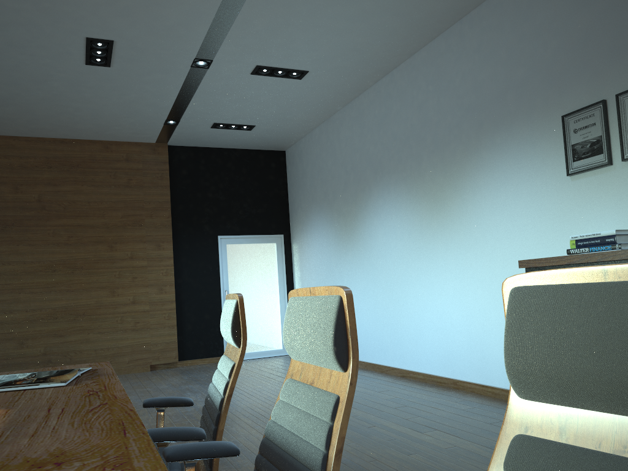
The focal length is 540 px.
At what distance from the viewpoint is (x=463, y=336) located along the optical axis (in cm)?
555

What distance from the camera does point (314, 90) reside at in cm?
708

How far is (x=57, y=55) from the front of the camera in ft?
18.5

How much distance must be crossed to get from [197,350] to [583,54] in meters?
7.06

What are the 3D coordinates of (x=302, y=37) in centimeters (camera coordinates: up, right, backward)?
(229, -12, -557)

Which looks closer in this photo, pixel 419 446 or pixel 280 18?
pixel 419 446

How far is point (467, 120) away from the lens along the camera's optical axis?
17.6ft

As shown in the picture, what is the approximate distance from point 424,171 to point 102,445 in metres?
5.32

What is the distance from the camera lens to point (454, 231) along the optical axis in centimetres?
562

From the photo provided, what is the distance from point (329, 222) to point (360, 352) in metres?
2.07

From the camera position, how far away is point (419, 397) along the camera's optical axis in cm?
534

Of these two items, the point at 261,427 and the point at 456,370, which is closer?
the point at 261,427

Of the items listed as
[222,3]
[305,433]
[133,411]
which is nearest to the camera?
[305,433]

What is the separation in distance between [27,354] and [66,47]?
4.67 metres

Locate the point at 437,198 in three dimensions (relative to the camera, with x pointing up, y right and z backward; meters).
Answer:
(0.67, 1.33, -5.86)

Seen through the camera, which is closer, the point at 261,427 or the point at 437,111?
the point at 261,427

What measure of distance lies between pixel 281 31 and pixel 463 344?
3.65 m

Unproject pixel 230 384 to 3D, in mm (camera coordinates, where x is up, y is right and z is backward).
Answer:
(-452, -304, -1986)

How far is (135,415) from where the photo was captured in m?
1.52

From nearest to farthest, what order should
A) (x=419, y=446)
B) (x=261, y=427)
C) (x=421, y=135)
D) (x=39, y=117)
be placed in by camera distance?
(x=419, y=446) < (x=261, y=427) < (x=421, y=135) < (x=39, y=117)

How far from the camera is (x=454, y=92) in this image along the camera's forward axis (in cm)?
553

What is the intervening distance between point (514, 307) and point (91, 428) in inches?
42.7

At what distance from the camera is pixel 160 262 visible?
8856mm
